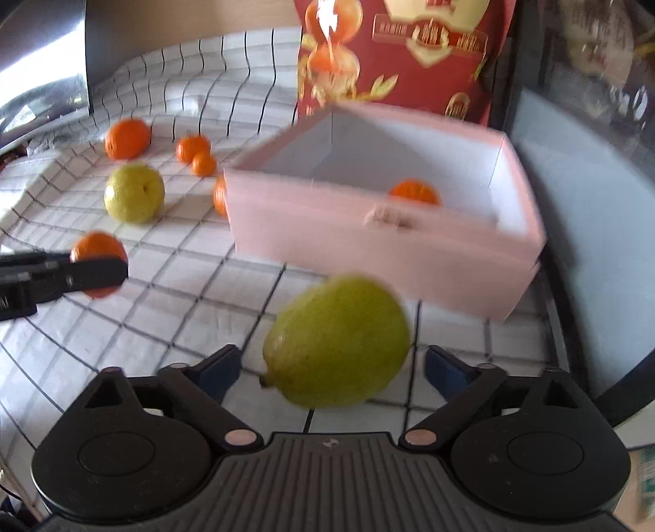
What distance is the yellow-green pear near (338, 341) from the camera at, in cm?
10.5 cm
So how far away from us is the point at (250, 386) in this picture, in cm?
15.2 cm
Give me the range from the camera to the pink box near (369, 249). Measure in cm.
17.7 cm
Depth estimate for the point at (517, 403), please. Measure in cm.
7.1 cm
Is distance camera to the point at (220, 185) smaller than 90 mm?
no
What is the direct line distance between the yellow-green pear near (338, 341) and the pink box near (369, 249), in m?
0.084 m
